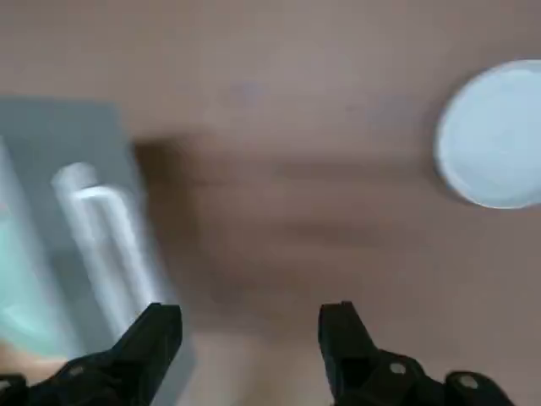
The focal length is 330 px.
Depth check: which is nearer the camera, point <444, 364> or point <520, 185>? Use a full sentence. Out of point <444, 364> and point <520, 185>, closest to the camera is point <520, 185>.
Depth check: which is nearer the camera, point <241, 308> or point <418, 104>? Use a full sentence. Out of point <241, 308> and point <418, 104>, closest to the camera is point <418, 104>.
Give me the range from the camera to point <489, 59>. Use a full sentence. Point <489, 59> lies at roughly 40.9 cm from the camera.
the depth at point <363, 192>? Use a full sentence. The scene depth at point <363, 192> is 47.4 cm.
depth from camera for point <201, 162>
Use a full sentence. Point <201, 162> lies at roughly 49.5 cm from the camera.
